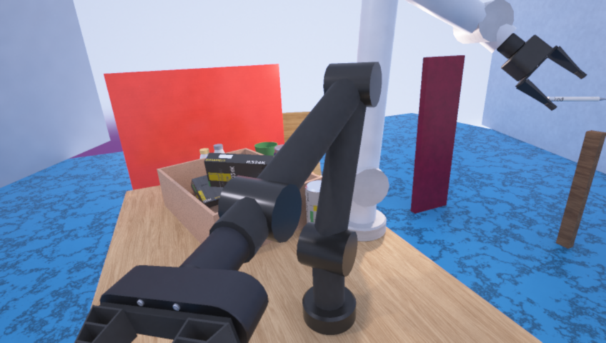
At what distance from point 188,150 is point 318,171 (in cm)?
112.8

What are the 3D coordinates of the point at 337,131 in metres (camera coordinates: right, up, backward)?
(0.048, 0.055, -0.434)

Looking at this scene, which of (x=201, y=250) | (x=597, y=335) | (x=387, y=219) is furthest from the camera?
(x=387, y=219)

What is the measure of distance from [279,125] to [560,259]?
6.309 feet

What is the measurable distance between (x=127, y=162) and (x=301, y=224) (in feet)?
2.787

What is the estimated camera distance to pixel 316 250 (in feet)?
1.500

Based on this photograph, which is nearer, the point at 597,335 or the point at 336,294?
the point at 336,294

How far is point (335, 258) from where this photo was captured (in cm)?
44.4

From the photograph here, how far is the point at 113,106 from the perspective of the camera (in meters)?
1.175

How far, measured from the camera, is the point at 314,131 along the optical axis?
1.336ft

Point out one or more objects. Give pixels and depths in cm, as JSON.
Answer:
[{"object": "pen", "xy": [575, 98], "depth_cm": 74.2}, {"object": "box", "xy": [233, 166], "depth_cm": 80.5}]

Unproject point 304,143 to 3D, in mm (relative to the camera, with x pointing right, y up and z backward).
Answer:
(2, 35, -395)

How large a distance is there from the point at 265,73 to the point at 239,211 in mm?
1139

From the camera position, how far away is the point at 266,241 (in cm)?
73.8

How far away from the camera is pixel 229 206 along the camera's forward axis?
353mm

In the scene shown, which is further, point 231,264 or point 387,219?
point 387,219

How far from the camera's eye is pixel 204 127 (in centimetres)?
132.4

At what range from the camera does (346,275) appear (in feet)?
1.519
